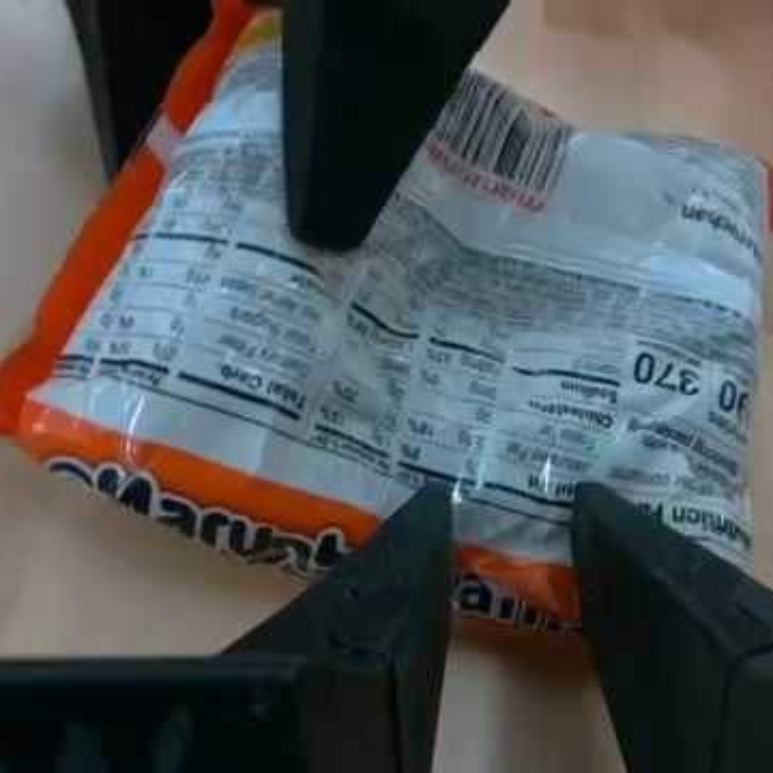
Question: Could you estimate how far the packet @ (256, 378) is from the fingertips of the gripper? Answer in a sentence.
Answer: That's about 0.045 meters.

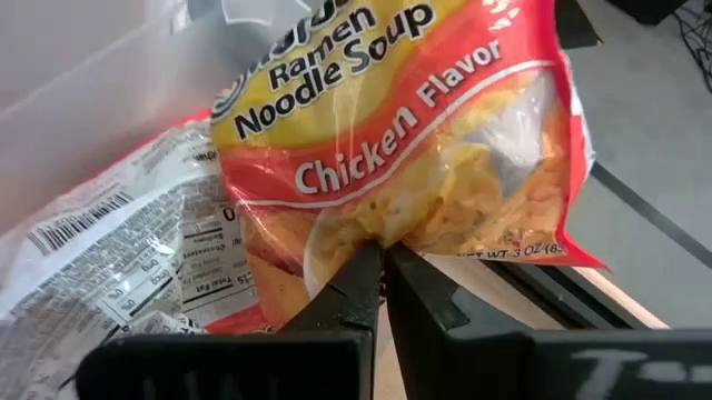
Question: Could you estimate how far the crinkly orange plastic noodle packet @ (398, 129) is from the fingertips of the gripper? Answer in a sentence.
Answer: That's about 0.040 meters.

